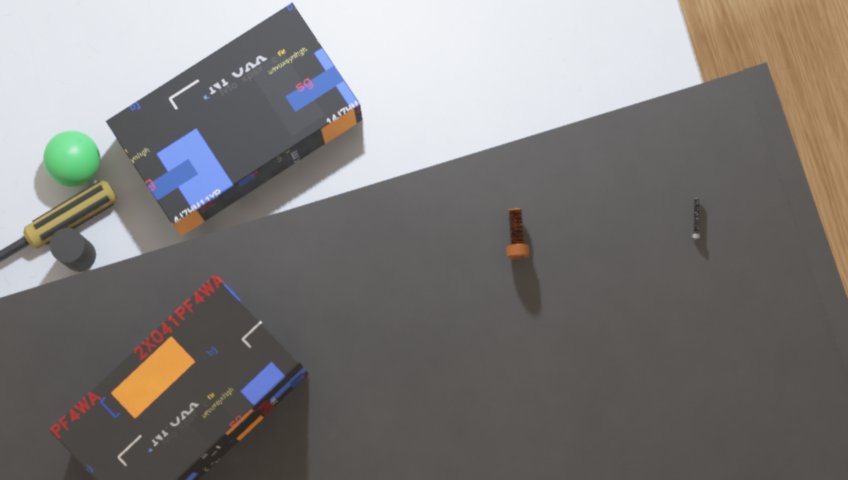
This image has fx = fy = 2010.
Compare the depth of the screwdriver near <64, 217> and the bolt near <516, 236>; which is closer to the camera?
The bolt.

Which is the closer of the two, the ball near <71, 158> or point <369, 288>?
Point <369, 288>.

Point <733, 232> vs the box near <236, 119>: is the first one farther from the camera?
No.

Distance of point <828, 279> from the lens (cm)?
112.6 cm.

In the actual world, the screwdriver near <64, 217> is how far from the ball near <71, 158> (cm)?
4.7 cm.

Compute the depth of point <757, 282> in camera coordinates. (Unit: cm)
112.7 cm.

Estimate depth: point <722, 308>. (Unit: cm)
112.5 cm.

